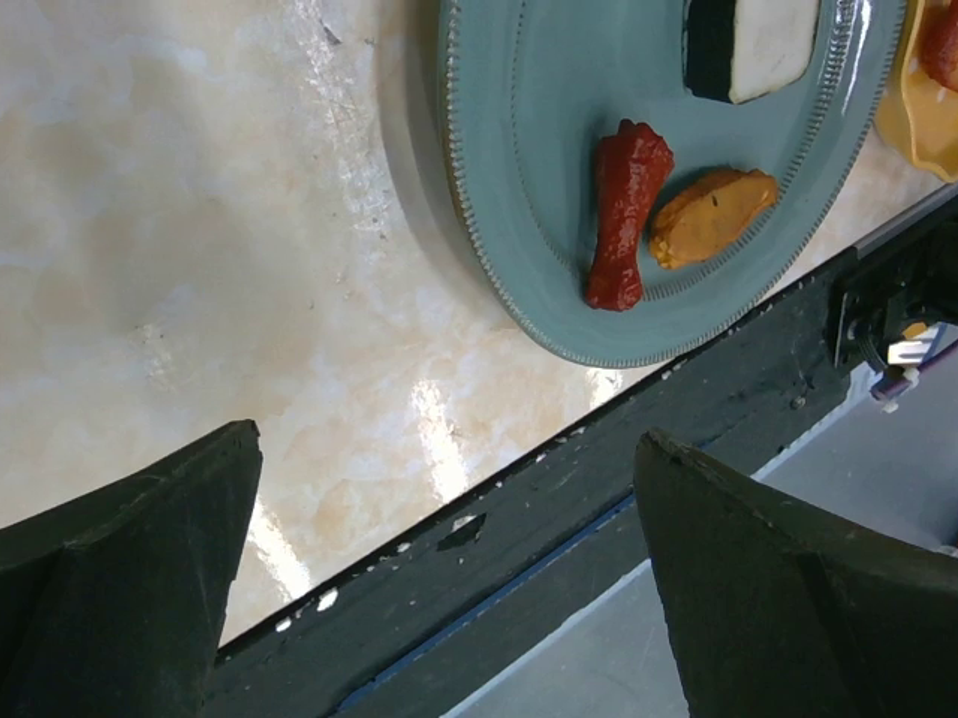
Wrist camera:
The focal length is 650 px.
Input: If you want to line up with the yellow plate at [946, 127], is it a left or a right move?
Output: Right, I think.
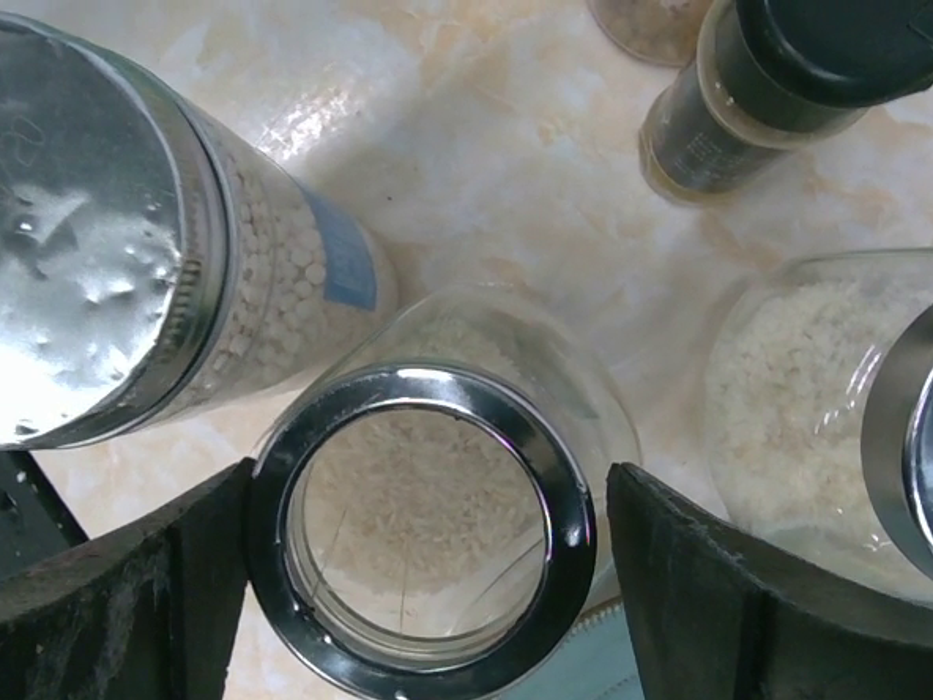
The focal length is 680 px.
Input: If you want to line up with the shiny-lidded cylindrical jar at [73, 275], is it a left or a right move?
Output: Left, I think.
